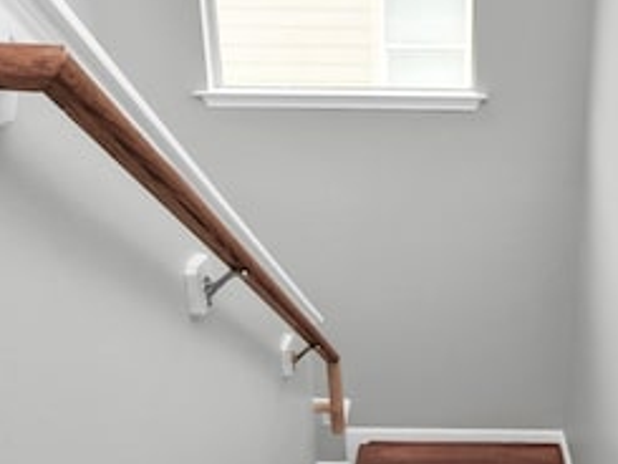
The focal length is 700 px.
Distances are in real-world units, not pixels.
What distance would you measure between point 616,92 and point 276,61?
137cm

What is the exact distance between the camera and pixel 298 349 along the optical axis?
213 cm

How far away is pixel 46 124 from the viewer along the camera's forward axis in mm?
856

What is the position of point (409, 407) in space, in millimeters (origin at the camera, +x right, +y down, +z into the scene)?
(495, 815, 3289)

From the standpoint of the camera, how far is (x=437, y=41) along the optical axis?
269cm

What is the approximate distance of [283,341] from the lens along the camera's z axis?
6.31 ft

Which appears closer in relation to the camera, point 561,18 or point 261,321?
point 261,321

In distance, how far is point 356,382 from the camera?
3.31 meters

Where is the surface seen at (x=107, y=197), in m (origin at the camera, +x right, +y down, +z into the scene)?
(-0.25, -0.05, 1.01)

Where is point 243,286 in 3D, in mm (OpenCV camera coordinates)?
(-122, 112, 1567)

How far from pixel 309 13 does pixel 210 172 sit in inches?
30.4

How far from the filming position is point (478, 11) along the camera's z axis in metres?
2.52

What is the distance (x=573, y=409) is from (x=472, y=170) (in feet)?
3.74

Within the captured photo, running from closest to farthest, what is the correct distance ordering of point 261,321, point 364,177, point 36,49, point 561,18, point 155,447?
point 36,49 < point 155,447 < point 261,321 < point 561,18 < point 364,177

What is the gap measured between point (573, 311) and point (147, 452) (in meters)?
2.23

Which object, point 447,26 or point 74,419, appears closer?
point 74,419

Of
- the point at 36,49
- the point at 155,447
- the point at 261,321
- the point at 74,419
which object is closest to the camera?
the point at 36,49

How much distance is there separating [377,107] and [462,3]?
52 cm

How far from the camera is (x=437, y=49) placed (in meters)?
2.70

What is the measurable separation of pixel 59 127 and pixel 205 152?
82.9 inches

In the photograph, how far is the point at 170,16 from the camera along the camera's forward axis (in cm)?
277

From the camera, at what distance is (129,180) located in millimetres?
1062

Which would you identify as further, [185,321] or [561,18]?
[561,18]
